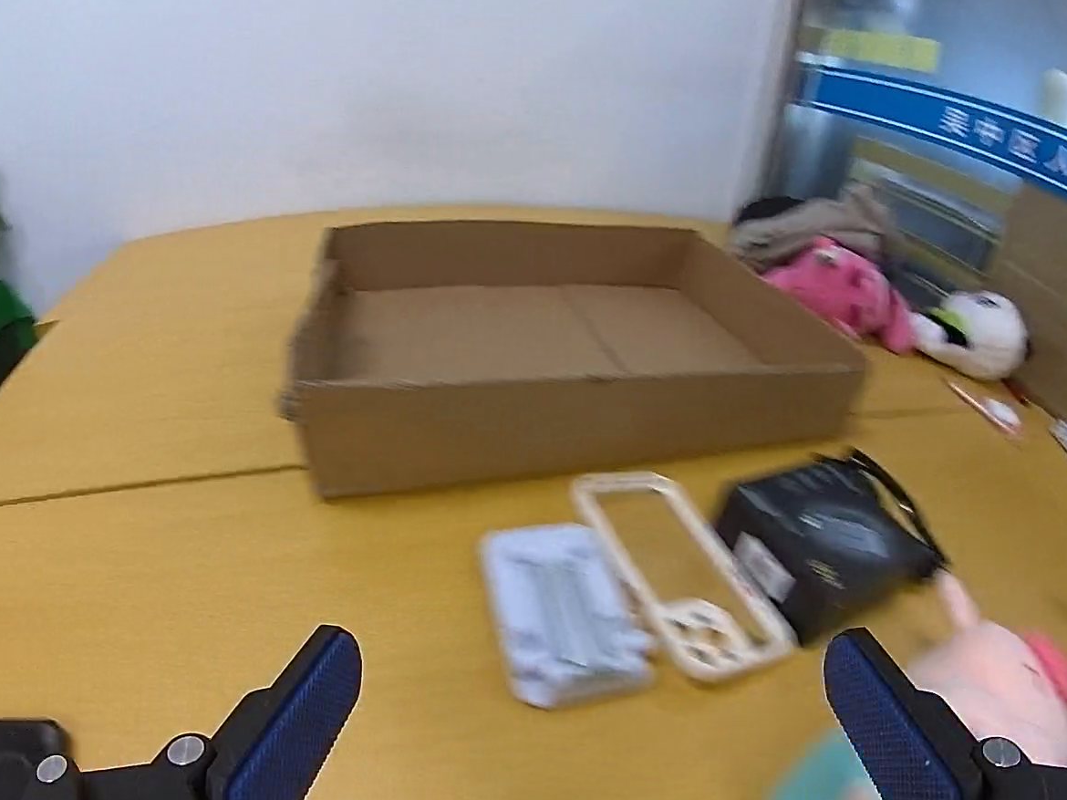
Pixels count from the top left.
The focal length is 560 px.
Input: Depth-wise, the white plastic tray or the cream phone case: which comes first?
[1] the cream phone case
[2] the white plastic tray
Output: [2] the white plastic tray
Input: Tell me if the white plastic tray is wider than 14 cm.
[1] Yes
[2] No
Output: [2] No
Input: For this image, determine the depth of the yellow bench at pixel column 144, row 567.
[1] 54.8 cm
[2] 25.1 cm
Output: [2] 25.1 cm
